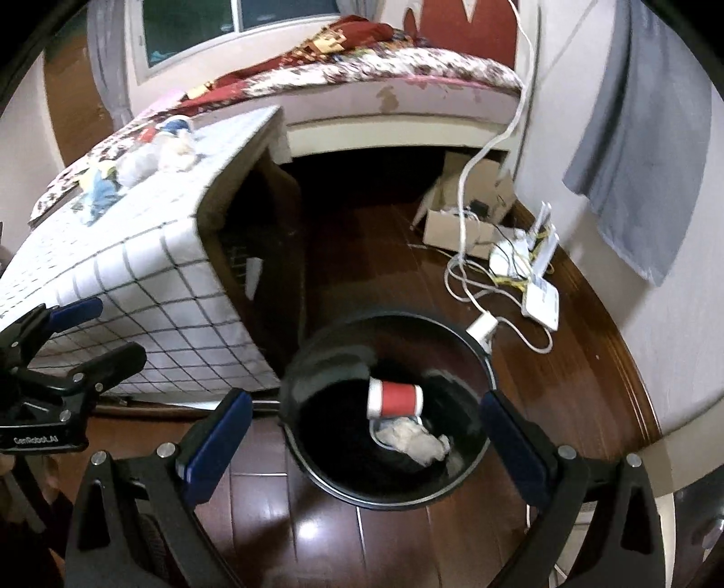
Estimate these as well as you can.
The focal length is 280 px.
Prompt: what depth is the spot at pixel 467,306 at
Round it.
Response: About 66 centimeters.

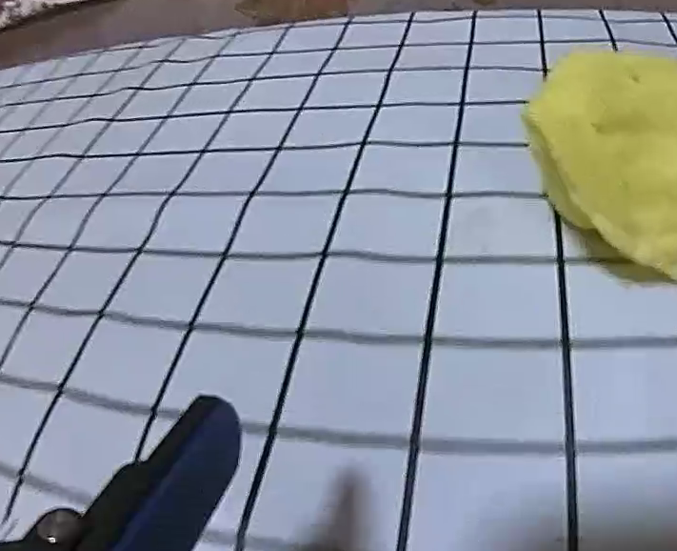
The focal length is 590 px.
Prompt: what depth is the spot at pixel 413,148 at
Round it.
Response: About 27 centimeters.

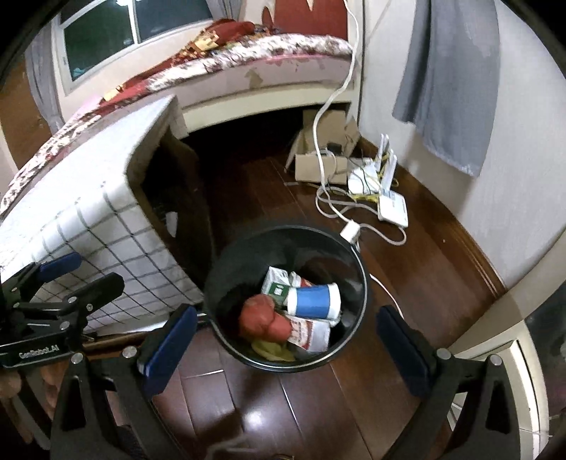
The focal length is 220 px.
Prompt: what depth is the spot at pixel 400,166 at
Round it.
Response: About 76 centimeters.

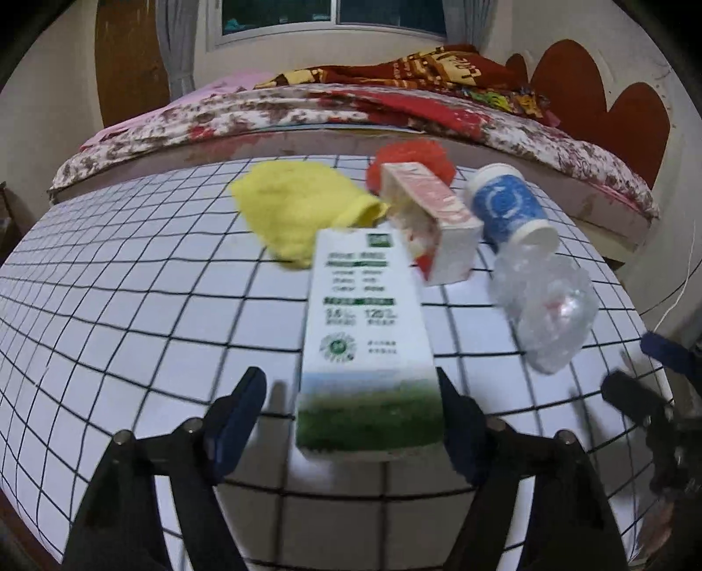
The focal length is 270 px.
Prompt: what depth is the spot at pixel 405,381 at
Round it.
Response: About 9 centimeters.

